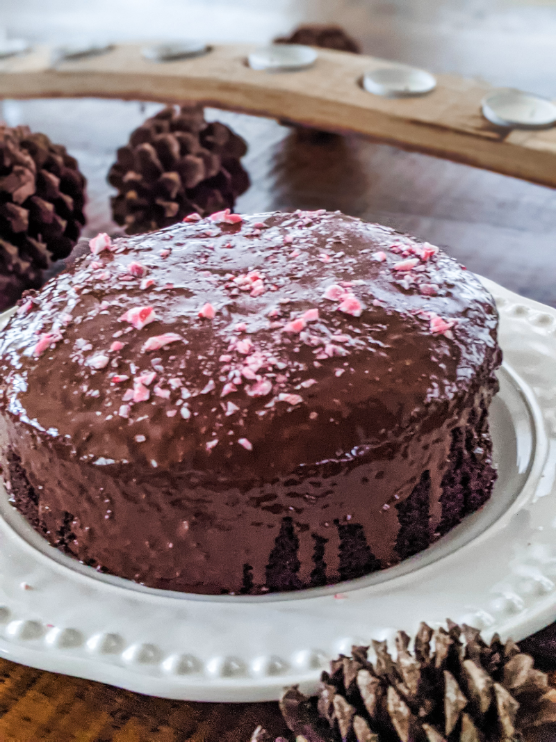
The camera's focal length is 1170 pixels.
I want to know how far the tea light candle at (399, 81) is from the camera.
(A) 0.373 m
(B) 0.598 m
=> (B) 0.598 m
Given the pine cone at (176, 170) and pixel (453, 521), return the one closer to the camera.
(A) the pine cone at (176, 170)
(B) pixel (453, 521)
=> (B) pixel (453, 521)
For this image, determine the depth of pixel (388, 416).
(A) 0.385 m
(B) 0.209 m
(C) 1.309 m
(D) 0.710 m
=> (A) 0.385 m
